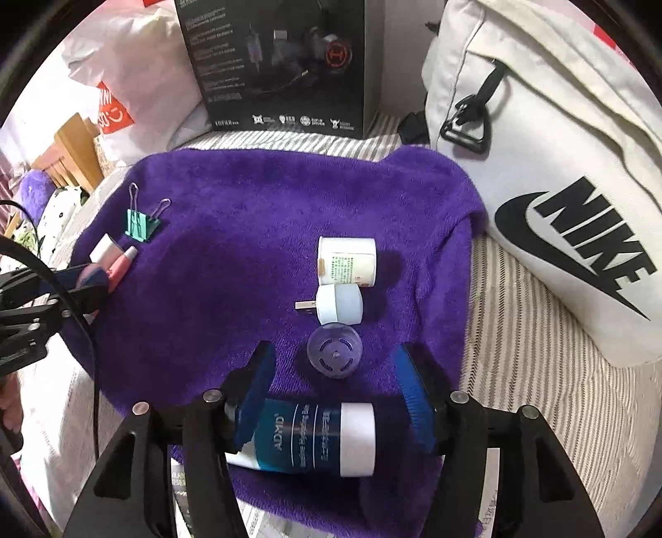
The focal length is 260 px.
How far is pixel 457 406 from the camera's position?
6.5 centimetres

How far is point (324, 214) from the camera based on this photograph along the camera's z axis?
182 millimetres

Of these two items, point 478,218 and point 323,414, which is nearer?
point 323,414

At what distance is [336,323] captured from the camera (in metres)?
0.126

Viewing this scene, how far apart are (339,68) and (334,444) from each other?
276 millimetres

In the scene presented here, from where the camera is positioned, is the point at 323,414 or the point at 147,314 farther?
the point at 147,314

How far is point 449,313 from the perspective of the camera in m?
0.116

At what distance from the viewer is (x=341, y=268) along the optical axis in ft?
0.444

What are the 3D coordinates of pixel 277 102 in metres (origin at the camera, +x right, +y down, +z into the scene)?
(-0.065, -0.198, 0.225)

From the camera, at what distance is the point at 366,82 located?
18.5 cm

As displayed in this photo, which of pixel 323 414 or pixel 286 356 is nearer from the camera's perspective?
pixel 323 414

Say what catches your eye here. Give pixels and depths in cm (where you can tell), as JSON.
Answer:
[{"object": "blue-and-white ADMD tube", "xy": [306, 439], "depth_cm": 8.6}, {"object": "purple towel", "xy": [248, 199], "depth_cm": 19.6}, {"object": "grey Nike bag", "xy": [559, 199]}, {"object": "clear round cap", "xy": [334, 352]}, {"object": "small white plug light", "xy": [339, 304], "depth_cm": 12.8}, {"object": "white roll", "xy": [348, 261], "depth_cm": 13.4}]

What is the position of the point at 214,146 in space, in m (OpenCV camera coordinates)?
(-0.154, -0.171, 0.263)

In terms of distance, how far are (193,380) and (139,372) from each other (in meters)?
0.051

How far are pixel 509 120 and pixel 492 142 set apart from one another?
0.020m

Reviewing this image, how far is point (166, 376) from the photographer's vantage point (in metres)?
0.131

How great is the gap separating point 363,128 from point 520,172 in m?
0.175

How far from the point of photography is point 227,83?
0.682ft
